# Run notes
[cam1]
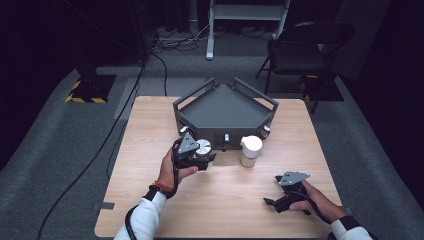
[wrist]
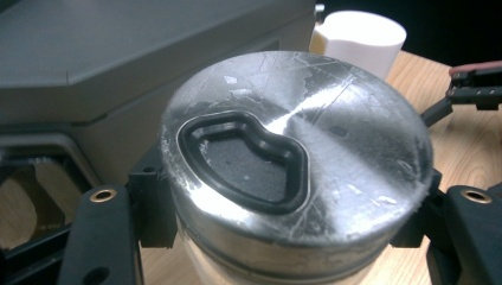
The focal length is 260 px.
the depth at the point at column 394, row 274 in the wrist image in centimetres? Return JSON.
{"result_cm": 17.9}
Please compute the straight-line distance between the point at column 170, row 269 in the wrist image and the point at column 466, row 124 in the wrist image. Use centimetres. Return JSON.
{"result_cm": 35.6}
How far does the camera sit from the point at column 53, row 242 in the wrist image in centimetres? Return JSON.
{"result_cm": 6.8}
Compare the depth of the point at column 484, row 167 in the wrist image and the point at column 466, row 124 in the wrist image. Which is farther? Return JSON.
{"result": "point at column 466, row 124 in the wrist image"}
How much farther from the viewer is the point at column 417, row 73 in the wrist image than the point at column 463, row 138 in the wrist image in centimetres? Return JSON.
{"result_cm": 10.3}
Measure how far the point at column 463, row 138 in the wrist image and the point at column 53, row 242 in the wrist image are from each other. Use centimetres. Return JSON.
{"result_cm": 36.7}
